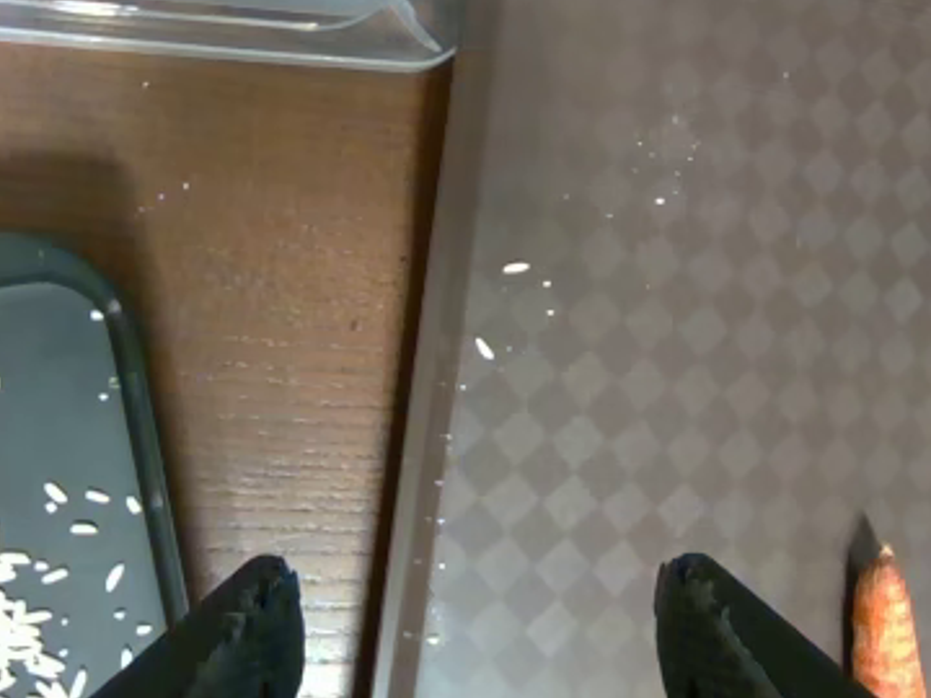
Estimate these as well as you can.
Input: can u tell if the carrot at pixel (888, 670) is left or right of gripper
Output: Right.
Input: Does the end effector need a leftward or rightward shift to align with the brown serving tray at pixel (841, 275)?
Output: Right.
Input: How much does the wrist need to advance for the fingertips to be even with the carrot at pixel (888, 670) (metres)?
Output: About 0.10 m.
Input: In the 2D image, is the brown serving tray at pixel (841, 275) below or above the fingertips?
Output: Above.
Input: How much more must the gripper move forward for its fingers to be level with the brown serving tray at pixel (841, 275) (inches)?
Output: About 7 in.
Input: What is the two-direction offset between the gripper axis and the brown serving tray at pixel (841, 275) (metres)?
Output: Right: 0.12 m, down: 0.04 m.
